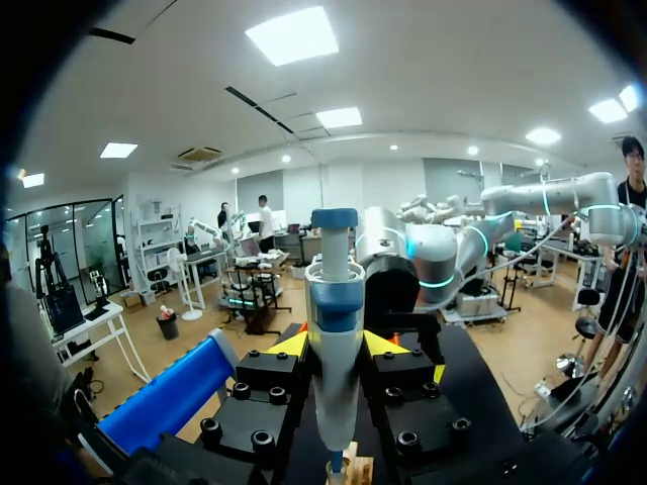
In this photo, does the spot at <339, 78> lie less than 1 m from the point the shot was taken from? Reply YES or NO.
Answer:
NO
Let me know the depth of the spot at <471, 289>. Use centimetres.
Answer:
189.2 cm
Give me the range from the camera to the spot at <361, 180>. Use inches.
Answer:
197.4 in
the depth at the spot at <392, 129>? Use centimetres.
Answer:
320.3 cm
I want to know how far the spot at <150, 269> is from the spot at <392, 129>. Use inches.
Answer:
203.7 in
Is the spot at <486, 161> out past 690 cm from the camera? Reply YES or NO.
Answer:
NO
